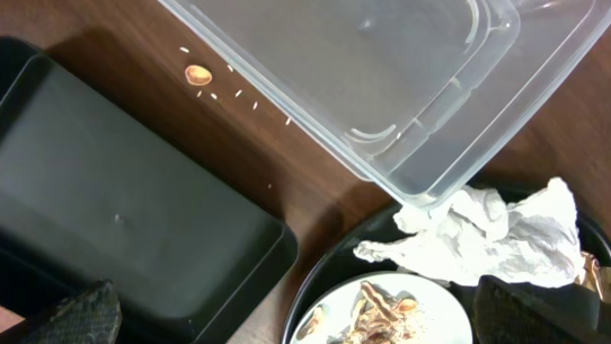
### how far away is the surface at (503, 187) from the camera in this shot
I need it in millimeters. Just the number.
333

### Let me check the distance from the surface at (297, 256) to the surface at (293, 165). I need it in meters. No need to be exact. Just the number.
0.08

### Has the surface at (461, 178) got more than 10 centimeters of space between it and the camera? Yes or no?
yes

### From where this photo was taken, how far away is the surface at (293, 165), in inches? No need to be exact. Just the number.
13

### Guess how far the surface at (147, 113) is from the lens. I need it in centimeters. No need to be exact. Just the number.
30

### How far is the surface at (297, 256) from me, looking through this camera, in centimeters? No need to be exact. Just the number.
32

